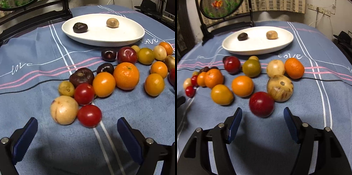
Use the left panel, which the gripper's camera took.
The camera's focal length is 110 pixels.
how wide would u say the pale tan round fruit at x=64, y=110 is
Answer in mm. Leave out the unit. 37
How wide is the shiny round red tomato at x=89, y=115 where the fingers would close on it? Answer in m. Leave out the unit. 0.030
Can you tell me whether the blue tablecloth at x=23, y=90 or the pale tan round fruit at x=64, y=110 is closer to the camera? pale tan round fruit
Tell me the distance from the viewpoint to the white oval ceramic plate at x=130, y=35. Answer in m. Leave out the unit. 0.281
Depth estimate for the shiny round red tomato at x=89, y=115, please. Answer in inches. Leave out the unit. 5.1
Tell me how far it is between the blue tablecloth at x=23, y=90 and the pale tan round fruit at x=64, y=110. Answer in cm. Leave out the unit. 10.9
